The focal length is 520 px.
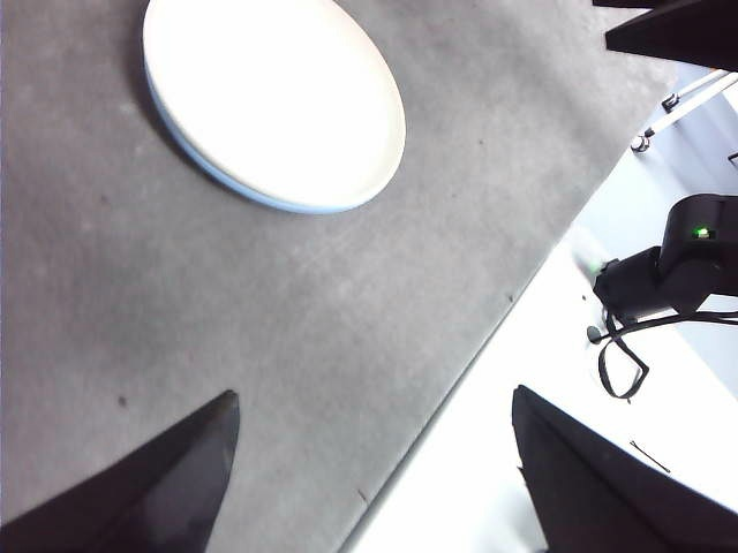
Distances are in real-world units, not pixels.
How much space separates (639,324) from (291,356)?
1.172ft

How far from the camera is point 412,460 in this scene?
1.219 ft

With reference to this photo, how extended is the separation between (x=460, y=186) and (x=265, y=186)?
0.198 m

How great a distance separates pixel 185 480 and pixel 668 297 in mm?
484

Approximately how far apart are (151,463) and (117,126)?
0.313m

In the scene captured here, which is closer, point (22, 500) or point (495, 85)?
point (22, 500)

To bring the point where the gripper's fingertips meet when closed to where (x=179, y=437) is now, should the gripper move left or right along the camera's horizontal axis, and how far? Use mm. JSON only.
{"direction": "left", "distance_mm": 38}

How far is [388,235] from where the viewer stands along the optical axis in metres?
0.427

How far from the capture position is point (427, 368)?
0.402 metres

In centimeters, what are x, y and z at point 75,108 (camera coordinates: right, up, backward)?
(-19.0, 10.6, -33.2)

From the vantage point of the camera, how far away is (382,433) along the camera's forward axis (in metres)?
0.365

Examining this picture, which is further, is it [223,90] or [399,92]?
[399,92]

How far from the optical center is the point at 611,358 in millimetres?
517

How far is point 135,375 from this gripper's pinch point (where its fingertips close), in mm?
226

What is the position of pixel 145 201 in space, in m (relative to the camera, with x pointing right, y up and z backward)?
(-0.147, 0.049, -0.335)

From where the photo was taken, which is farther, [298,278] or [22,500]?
[298,278]

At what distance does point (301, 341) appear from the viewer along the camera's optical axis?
14.10 inches

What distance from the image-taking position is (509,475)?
406 millimetres

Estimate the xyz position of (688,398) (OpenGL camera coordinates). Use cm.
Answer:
(32.7, -12.7, -55.3)

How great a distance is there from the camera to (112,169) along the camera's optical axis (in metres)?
0.330

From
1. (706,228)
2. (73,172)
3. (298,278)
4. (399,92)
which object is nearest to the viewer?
(73,172)

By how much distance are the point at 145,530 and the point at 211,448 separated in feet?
0.073

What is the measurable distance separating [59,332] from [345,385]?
17.5cm

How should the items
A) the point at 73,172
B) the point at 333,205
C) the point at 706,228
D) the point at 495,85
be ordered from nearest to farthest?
the point at 73,172 → the point at 333,205 → the point at 706,228 → the point at 495,85

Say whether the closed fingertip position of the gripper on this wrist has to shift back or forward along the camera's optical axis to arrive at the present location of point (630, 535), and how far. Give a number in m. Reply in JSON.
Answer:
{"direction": "back", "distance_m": 0.049}

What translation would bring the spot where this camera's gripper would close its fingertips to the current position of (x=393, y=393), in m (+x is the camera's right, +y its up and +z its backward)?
(0.011, -0.055, -0.257)

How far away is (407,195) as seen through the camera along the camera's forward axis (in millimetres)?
453
